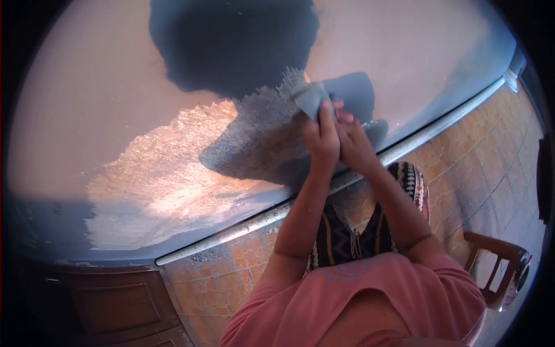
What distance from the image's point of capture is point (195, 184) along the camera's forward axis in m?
0.403

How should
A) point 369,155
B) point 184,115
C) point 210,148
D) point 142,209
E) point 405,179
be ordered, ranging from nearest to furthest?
point 184,115 → point 369,155 → point 210,148 → point 405,179 → point 142,209

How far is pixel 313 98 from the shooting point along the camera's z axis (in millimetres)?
271

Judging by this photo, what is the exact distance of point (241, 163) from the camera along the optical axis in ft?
1.341

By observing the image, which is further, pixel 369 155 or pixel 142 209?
pixel 142 209

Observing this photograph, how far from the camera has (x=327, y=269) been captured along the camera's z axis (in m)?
0.301

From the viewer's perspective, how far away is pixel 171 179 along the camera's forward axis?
0.339m

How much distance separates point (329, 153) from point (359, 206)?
58.9 centimetres

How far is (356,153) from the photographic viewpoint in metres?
0.272

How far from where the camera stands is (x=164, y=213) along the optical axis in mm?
466

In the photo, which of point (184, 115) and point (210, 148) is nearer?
point (184, 115)

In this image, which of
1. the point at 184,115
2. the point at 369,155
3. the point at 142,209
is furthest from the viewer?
the point at 142,209

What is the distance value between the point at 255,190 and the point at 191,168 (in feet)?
0.926

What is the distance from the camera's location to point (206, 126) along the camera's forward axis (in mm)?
261

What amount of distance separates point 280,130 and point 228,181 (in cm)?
20.8

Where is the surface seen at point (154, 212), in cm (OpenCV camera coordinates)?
(-37.9, 10.0, 43.3)

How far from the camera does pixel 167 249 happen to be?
2.928 ft

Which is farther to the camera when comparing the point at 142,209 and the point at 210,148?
the point at 142,209

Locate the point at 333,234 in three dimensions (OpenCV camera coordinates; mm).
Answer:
(182, 186, 560)

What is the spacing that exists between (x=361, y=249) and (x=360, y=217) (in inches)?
12.77

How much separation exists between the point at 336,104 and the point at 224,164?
0.859 ft

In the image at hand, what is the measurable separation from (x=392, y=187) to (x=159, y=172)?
0.448 metres

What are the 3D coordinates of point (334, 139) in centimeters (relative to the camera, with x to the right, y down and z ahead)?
(8.7, -6.2, 26.8)
